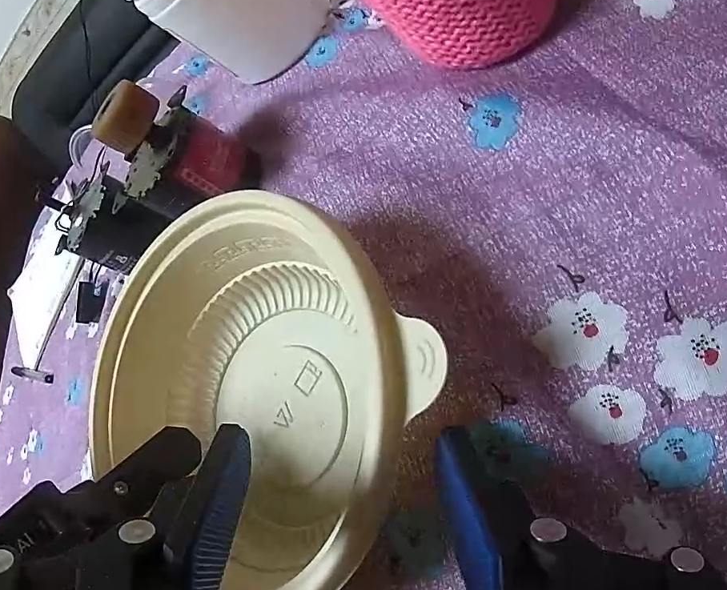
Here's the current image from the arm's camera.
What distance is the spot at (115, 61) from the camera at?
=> About 1137 millimeters from the camera.
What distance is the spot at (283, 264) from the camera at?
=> About 180 millimeters from the camera.
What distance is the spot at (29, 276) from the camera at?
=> About 502 millimeters from the camera.
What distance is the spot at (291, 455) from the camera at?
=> About 171 millimeters from the camera.
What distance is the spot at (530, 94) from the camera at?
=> About 161 millimeters from the camera.
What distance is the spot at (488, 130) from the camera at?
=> About 171 millimeters from the camera.
